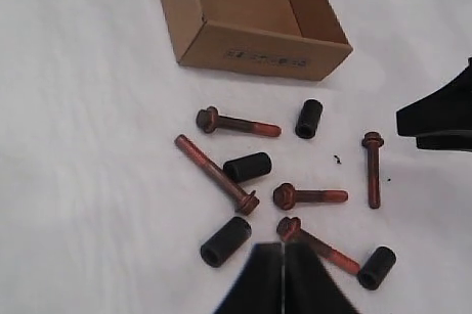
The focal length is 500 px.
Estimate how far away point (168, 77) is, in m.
0.379
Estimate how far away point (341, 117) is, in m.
0.464
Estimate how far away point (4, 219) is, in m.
0.272
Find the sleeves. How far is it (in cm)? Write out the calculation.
Position in the image: (247, 167)
Opposite edges: (225, 174), (270, 162)
Span in the image = √((270 − 225)² + (174 − 162)²) = 47 px
Physical span ≈ 3.5 cm
Distance = focal length × physical span / span in the image = 500 × 3.5 / 47 = 37.2 cm
